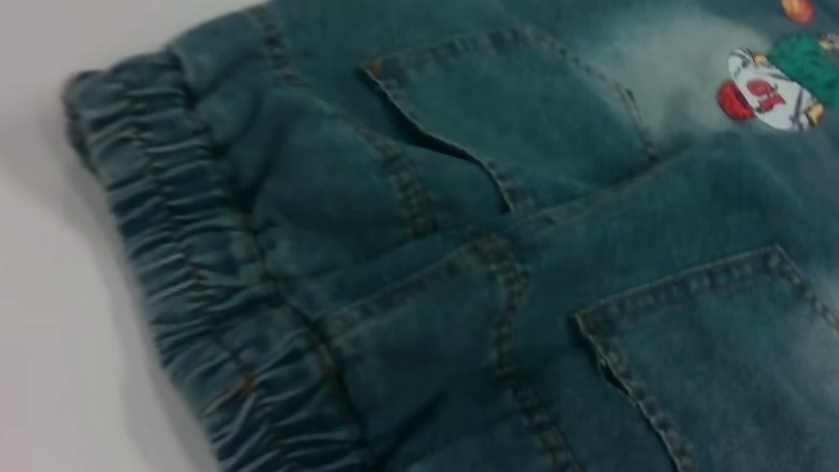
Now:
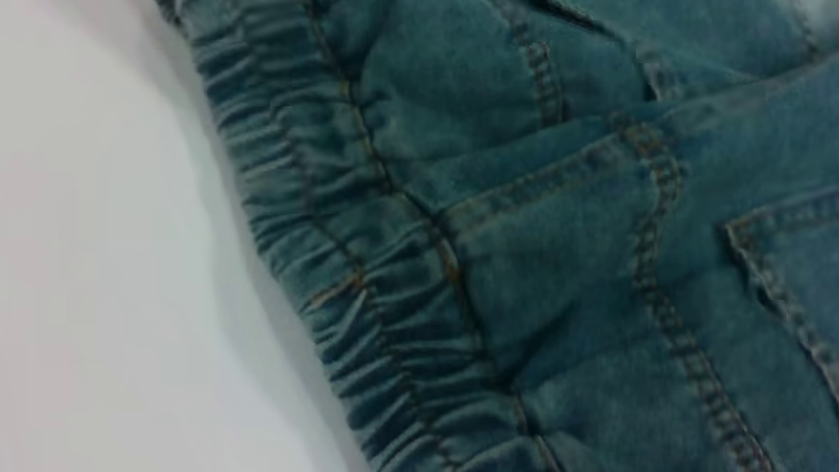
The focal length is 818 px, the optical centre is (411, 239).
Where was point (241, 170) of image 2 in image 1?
[148, 294]
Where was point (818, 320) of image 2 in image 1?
[659, 393]
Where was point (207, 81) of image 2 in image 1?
[119, 219]
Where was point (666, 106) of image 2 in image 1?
[515, 218]
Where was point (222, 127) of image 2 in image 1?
[132, 258]
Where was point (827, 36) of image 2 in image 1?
[666, 147]
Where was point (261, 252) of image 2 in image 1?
[165, 365]
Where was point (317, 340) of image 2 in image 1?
[212, 440]
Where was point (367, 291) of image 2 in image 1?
[256, 393]
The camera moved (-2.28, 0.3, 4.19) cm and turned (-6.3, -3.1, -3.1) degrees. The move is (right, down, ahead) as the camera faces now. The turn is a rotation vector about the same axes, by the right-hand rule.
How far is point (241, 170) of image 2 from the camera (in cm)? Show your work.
In image 1: (148, 294)
Lens distortion: small
With the camera's turn undone = (148, 294) rotated by (6.3, 3.1, 3.1) degrees = (196, 191)
Parallax in x = 196 − 241 = -45 px
Pixels from centre = 196 − 411 = -215 px
Depth = (focal length × move right − pixels from centre × move ahead) ÷ parallax = (818 × (-2.28) − (-215) × 4.19) ÷ (-45) = (-1865.04 − (-900.85)) ÷ (-45) = -964.19 ÷ (-45) = 21.4 cm
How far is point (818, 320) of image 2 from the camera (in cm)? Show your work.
In image 1: (659, 393)
Lens distortion: small
With the camera's turn undone = (659, 393) rotated by (6.3, 3.1, 3.1) degrees = (698, 318)
Parallax in x = 698 − 818 = -120 px
Pixels from centre = 698 − 411 = 287 px
Depth = (focal length × move right − pixels from centre × move ahead) ÷ parallax = (818 × (-2.28) − 287 × 4.19) ÷ (-120) = (-1865.04 − 1202.53) ÷ (-120) = -3067.57 ÷ (-120) = 25.6 cm
